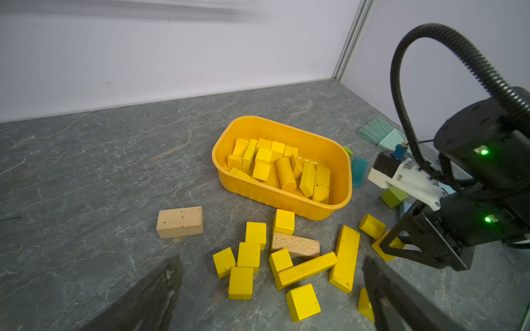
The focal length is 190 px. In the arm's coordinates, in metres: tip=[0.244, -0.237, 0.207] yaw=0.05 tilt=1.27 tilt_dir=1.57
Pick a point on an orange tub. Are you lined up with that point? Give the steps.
Orange tub: pixel (319, 149)
Spot straight below the gripper: (241, 324)
Error right in the picture ≈ 0.136 m
Error up in the picture ≈ 0.275 m
Picture right, in the arm's axes = (cos(yaw), sin(yaw)) = (cos(0.05), sin(0.05)) = (0.999, 0.050)
Picture up, in the arm's axes = (-sin(yaw), cos(yaw)) = (-0.050, 0.999)
Move = error right × picture right + error up × picture up = 0.136 × (0.999, 0.050) + 0.275 × (-0.050, 0.999) = (0.122, 0.282) m
Goal = tip + move = (0.244, -0.237) + (0.122, 0.282) = (0.366, 0.045) m
Length of the move = √(0.122² + 0.282²) = 0.307 m
Lined up (within 0.02 m)? 0.307 ≥ 0.02, so no
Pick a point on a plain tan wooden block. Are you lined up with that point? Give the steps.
Plain tan wooden block: pixel (179, 222)
Spot straight below the gripper: (241, 324)
Error right in the picture ≈ -0.102 m
Error up in the picture ≈ 0.102 m
Picture right, in the arm's axes = (cos(yaw), sin(yaw)) = (cos(0.05), sin(0.05)) = (0.999, 0.050)
Picture up, in the arm's axes = (-sin(yaw), cos(yaw)) = (-0.050, 0.999)
Move = error right × picture right + error up × picture up = -0.102 × (0.999, 0.050) + 0.102 × (-0.050, 0.999) = (-0.107, 0.097) m
Goal = tip + move = (0.244, -0.237) + (-0.107, 0.097) = (0.137, -0.140) m
Length of the move = √((-0.107)² + 0.097²) = 0.144 m
Lined up (within 0.02 m)? 0.144 ≥ 0.02, so no
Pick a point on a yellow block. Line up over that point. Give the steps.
Yellow block: pixel (343, 271)
Spot straight below the gripper: (241, 324)
Error right in the picture ≈ 0.139 m
Error up in the picture ≈ 0.057 m
Picture right, in the arm's axes = (cos(yaw), sin(yaw)) = (cos(0.05), sin(0.05)) = (0.999, 0.050)
Picture up, in the arm's axes = (-sin(yaw), cos(yaw)) = (-0.050, 0.999)
Move = error right × picture right + error up × picture up = 0.139 × (0.999, 0.050) + 0.057 × (-0.050, 0.999) = (0.136, 0.064) m
Goal = tip + move = (0.244, -0.237) + (0.136, 0.064) = (0.380, -0.173) m
Length of the move = √(0.136² + 0.064²) = 0.150 m
Lined up before the move (within 0.02 m)? 0.150 ≥ 0.02, so no
